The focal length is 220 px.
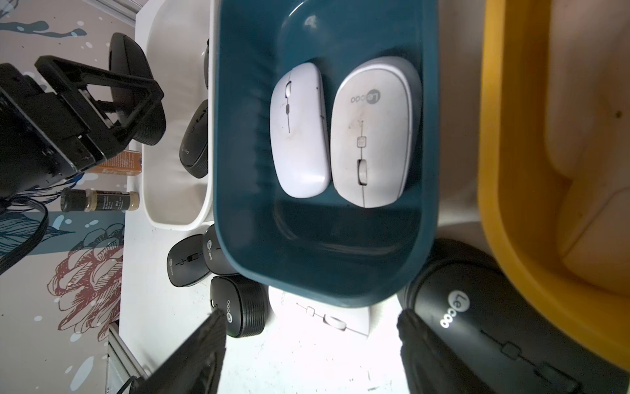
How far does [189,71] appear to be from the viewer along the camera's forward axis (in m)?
0.321

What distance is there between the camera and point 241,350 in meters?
0.263

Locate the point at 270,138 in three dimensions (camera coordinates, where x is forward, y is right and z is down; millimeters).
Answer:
(208, -40, -49)

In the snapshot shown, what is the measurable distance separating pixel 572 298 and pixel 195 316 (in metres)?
0.386

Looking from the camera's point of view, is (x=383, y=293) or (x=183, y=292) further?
(x=183, y=292)

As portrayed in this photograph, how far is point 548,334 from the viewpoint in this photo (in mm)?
99

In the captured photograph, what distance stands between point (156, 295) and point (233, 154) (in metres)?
0.368

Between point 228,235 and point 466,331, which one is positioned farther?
point 228,235

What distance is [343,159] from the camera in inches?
6.34

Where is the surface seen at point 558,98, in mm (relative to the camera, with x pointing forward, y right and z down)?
(102, 113, -41)

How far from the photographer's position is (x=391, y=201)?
15.0 centimetres

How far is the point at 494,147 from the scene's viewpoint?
0.080 meters

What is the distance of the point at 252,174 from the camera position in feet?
0.679

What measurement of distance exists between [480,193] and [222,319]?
0.112 m

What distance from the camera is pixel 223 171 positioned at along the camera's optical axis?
0.187 m

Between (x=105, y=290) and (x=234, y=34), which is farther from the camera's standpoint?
(x=105, y=290)

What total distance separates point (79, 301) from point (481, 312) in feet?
2.522
